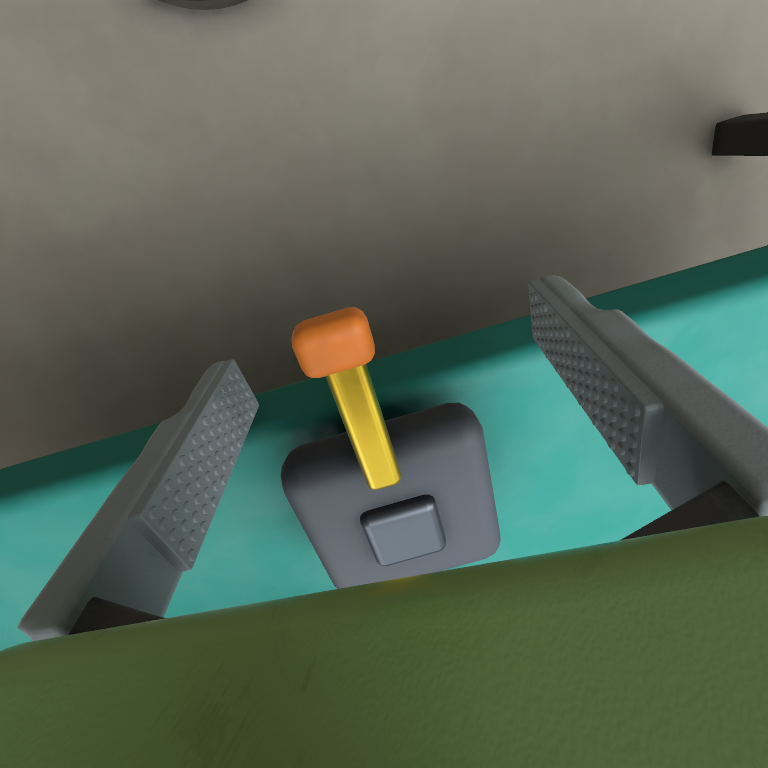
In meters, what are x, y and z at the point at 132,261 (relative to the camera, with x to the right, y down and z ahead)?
(-0.495, -0.241, 0.798)

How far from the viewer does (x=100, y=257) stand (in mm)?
788

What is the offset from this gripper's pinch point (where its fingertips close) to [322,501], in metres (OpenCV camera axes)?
(-0.022, 0.056, 0.004)

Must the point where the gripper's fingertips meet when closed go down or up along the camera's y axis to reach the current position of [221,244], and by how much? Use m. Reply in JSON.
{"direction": "up", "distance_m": 0.263}

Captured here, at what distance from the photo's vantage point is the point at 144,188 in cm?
74.1

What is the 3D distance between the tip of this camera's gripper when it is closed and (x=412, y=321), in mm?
801

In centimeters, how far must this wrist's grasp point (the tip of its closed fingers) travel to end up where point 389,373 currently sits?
4.3

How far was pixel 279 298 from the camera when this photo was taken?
87.0 cm

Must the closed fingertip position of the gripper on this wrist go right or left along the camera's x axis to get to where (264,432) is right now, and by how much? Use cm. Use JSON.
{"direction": "left", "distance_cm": 5.2}

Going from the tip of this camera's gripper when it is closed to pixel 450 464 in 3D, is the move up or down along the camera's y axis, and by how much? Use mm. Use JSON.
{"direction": "down", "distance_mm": 42}

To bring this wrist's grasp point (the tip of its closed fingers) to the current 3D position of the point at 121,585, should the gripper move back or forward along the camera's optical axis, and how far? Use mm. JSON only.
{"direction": "back", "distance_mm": 61}

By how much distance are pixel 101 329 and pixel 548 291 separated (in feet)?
3.21

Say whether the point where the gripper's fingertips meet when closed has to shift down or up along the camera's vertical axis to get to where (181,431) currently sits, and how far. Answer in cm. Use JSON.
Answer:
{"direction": "down", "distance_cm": 2.6}

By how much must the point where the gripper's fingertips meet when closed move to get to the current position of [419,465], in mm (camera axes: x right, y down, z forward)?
(14, 42, 1)

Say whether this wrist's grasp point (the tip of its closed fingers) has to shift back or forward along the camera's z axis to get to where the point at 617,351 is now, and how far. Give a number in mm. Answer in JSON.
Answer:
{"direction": "back", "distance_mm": 56}

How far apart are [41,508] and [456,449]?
185 mm

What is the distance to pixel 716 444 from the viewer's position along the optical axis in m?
0.06

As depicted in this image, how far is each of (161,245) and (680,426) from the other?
0.91 meters

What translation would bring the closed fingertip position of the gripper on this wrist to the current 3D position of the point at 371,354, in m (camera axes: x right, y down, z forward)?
(-0.002, 0.005, -0.042)

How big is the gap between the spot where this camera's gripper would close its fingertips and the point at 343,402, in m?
0.04
